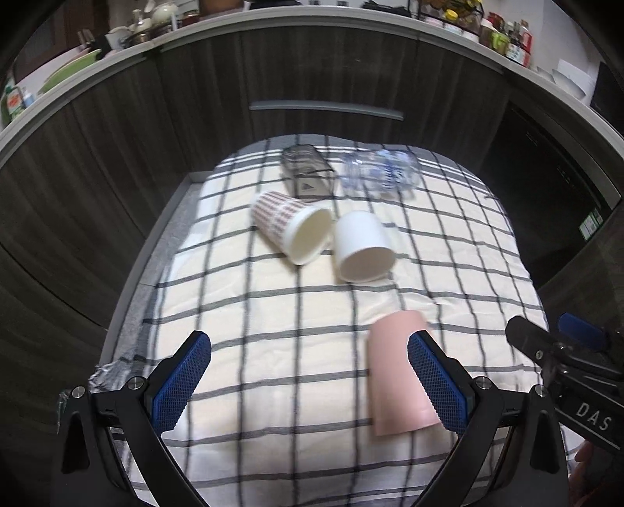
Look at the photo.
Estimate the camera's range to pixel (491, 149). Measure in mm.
687
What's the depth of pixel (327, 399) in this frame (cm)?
20.9
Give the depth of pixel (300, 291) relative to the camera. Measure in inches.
10.9
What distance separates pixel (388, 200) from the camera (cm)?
36.7
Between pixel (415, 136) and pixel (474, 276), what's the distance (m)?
0.758
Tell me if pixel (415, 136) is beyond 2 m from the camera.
no
